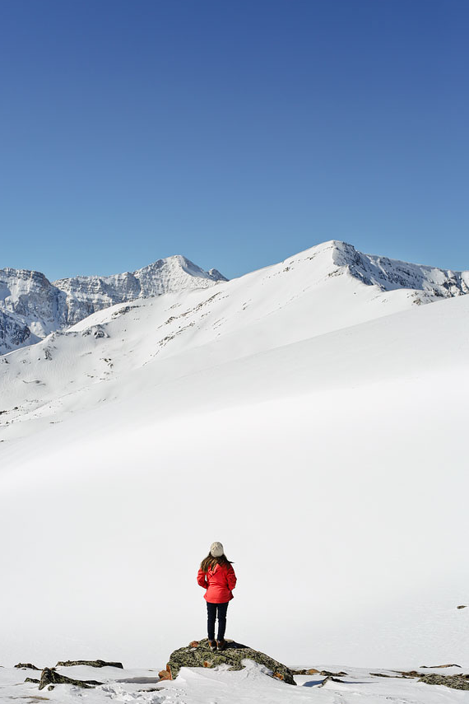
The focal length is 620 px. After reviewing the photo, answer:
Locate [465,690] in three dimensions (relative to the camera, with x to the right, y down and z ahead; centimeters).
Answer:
(263, 391, 697)

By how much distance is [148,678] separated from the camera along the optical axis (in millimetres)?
7670

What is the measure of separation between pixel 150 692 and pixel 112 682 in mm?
1002

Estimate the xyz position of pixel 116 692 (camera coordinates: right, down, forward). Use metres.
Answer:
(-1.25, 3.65, 6.39)

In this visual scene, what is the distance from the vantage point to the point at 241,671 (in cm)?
735

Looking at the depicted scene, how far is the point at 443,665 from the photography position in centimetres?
913

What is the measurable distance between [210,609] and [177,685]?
1.41 meters

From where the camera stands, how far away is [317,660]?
1001 cm

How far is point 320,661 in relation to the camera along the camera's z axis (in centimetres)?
997

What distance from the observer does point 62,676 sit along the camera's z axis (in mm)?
6803

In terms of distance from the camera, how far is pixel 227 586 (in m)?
8.30

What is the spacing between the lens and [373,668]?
30.7ft

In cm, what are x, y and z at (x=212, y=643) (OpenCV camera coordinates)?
(-29, 397, 816)

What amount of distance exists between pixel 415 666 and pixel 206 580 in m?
3.65

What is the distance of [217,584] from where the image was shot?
27.2ft
